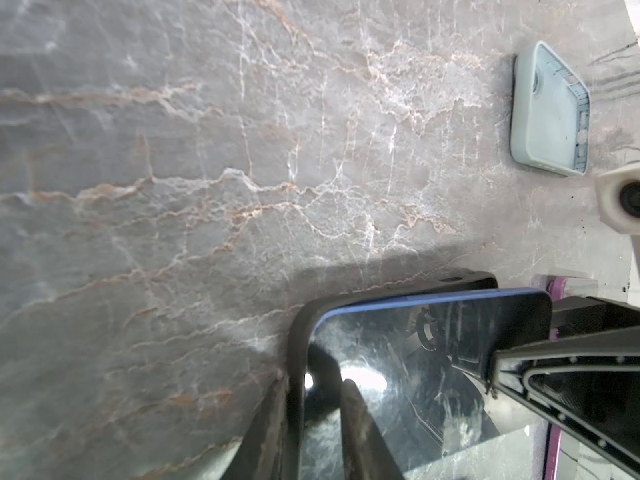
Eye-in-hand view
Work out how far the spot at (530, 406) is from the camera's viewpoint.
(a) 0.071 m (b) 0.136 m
(b)
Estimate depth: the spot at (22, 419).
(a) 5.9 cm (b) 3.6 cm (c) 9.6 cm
(a)
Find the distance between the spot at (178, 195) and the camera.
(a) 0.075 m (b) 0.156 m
(a)
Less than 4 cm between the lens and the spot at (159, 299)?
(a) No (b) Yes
(a)
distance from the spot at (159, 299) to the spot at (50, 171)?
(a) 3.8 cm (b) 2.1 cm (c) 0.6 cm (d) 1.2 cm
(a)
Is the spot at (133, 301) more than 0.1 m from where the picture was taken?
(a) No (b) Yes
(a)
